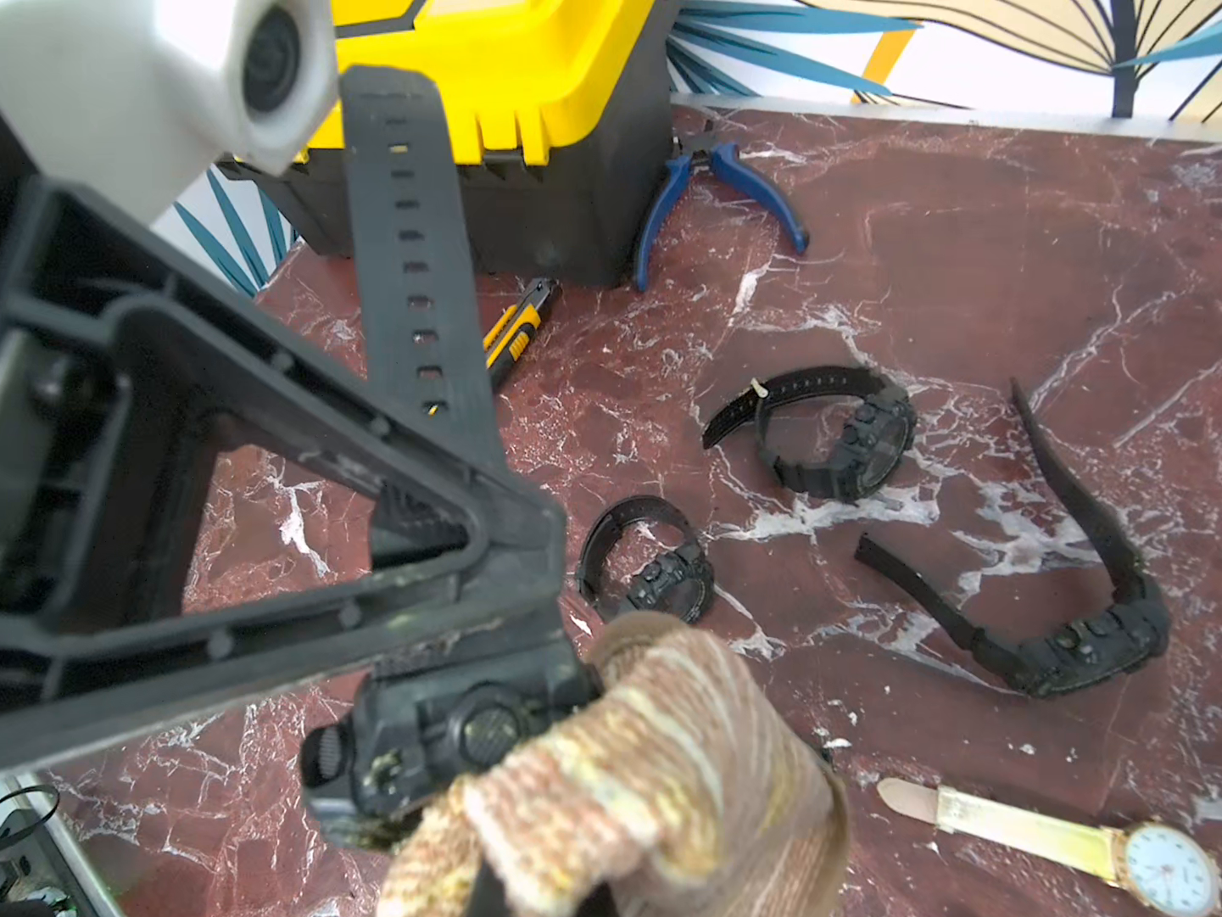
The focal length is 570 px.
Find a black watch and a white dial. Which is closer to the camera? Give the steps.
Black watch: at (875, 439), depth: about 28.6 cm
White dial: at (1169, 867), depth: about 22.3 cm
Depths: 22.3 < 28.6
Closer: white dial
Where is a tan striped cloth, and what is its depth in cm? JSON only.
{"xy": [705, 765], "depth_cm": 7.8}
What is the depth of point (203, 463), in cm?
9.7
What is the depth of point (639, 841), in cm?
6.9
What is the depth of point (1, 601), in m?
0.061
